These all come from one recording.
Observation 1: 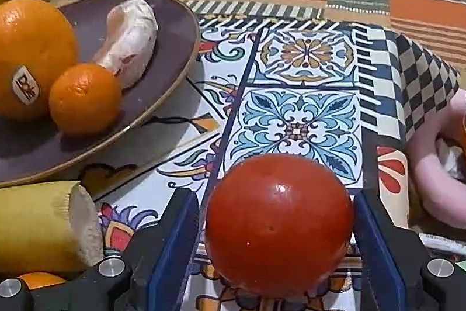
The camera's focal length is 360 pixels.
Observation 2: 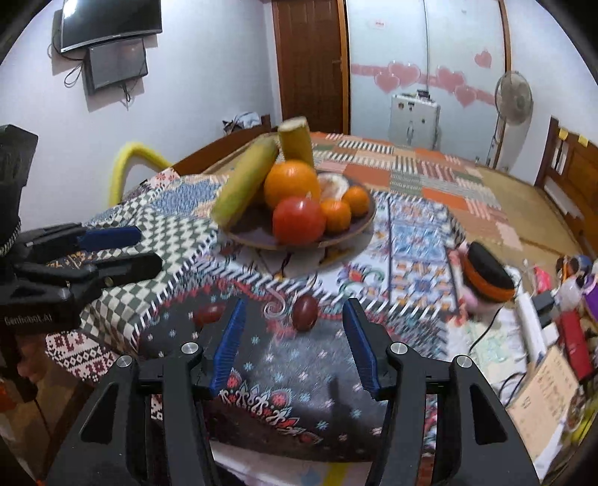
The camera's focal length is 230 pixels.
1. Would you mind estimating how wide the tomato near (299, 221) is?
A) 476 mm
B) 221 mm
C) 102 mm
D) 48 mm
D) 48 mm
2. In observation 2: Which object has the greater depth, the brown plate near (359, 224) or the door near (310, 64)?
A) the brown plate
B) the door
B) the door
